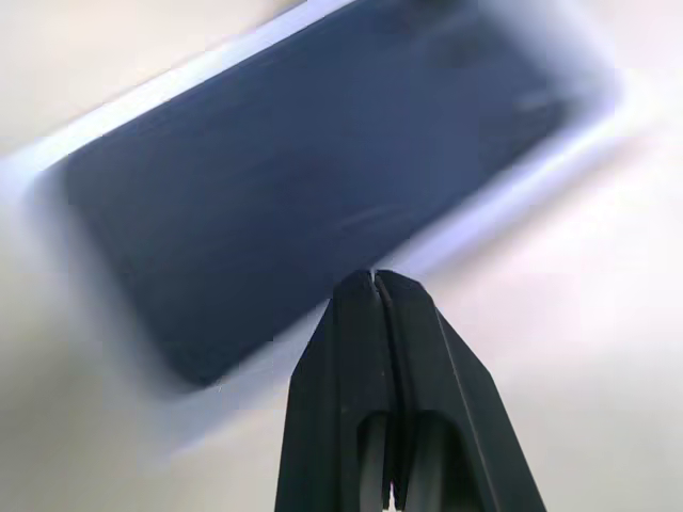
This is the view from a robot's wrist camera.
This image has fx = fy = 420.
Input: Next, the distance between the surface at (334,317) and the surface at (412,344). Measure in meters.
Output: 0.015 meters
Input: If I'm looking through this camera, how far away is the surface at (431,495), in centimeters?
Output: 6.1 centimeters
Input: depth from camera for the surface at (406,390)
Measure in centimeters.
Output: 6.1 centimeters
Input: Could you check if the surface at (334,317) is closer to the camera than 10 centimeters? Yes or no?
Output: yes
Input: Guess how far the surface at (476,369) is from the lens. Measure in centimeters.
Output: 6.7 centimeters
